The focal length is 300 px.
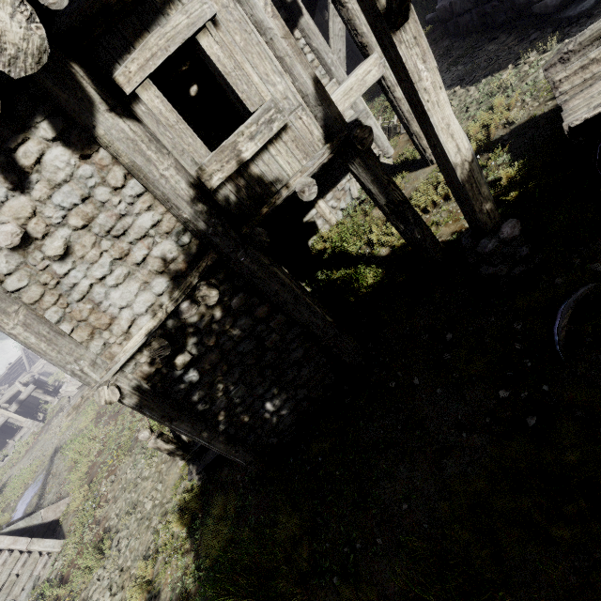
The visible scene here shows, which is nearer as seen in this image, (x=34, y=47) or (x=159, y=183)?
(x=34, y=47)

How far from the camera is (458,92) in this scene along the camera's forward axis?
8.32 meters

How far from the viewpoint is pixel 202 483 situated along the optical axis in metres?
7.30

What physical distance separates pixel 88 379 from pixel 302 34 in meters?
9.02

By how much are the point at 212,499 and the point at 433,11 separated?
64.0ft

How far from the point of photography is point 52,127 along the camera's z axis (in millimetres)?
3297

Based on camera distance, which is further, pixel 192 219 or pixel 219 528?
pixel 219 528

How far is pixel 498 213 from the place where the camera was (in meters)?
3.96

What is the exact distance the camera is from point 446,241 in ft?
18.8

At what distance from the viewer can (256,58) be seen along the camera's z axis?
366 cm

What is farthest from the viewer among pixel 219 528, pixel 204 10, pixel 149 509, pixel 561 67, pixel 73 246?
pixel 149 509

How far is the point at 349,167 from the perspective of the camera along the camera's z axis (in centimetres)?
448

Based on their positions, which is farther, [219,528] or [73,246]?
[219,528]

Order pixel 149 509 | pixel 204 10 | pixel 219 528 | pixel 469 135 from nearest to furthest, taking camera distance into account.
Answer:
pixel 204 10, pixel 219 528, pixel 469 135, pixel 149 509

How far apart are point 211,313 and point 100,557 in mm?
8600

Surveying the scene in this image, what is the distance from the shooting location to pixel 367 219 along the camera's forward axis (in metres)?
8.06

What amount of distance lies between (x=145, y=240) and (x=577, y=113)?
6346 millimetres

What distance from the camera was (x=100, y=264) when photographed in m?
3.88

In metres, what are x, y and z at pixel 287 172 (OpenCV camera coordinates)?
(-0.18, -1.80, 4.23)

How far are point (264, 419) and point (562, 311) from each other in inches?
180

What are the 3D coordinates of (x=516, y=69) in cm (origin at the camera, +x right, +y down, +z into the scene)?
(505, -538, 701)

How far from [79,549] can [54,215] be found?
35.6 feet

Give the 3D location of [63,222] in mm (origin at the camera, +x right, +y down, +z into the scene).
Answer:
(-2873, -950, 3641)
